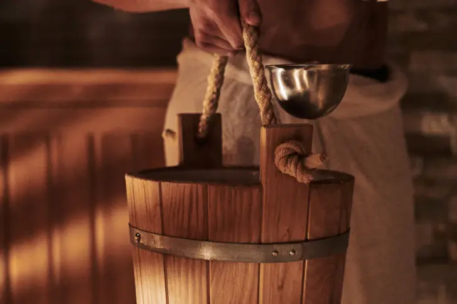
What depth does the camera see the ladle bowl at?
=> Its depth is about 105.2 cm.
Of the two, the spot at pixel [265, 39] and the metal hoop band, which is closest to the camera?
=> the metal hoop band
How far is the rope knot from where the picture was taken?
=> I'd say 97.6 cm.
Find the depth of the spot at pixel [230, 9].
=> The spot at pixel [230, 9] sits about 106.2 cm away.
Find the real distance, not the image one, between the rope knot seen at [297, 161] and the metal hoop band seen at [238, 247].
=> I'd say 12.6 cm.
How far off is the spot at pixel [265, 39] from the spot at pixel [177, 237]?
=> Looks like 34.7 cm.
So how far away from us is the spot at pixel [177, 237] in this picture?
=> 103.7 cm from the camera.
